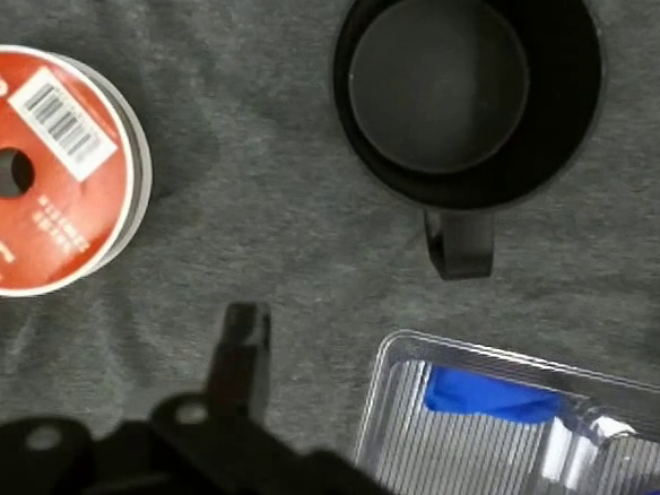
Need depth of point (x=184, y=298) from the camera.
=> Around 36.5 centimetres
distance from camera to point (x=506, y=96)?
=> Around 32.5 centimetres
Give me the range from the camera to point (x=502, y=389).
=> Around 36.1 centimetres
Let me know the depth of point (x=59, y=52).
=> Around 34.7 centimetres
Work out how far the red ribbon spool @ (x=9, y=175) is from the camera's viewpoint.
=> Around 32.9 centimetres
Tell me how far into the scene point (x=366, y=483) sits, measured from the camera.
=> Around 9.3 centimetres
